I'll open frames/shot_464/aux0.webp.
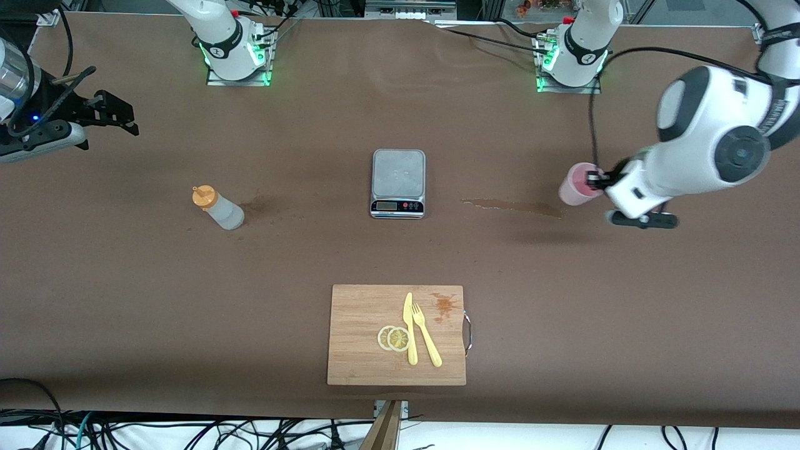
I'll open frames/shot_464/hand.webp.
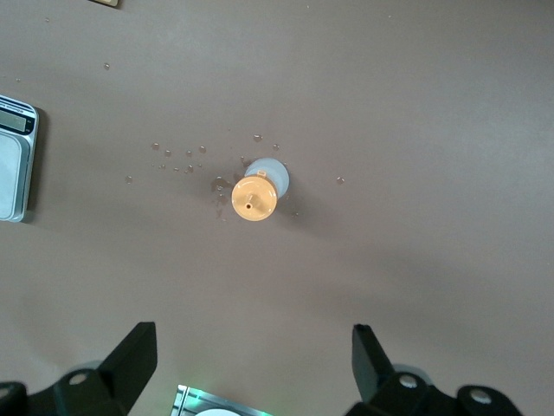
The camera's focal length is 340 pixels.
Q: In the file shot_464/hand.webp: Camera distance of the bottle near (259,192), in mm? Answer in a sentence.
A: The camera sees the bottle near (259,192) at a depth of 384 millimetres.
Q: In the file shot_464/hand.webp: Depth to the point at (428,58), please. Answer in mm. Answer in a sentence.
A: The point at (428,58) appears at a camera distance of 487 millimetres.
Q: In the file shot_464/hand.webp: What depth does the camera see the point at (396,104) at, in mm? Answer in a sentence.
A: From the lens, the point at (396,104) is about 504 millimetres away.
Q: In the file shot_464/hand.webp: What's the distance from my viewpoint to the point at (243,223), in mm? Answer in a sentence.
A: Relative to the camera, the point at (243,223) sits at a depth of 563 millimetres.
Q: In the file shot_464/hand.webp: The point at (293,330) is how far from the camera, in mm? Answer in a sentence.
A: The camera is separated from the point at (293,330) by 598 millimetres.
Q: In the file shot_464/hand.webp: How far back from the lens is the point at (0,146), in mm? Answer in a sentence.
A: Seen from the camera, the point at (0,146) lies at a depth of 532 millimetres.
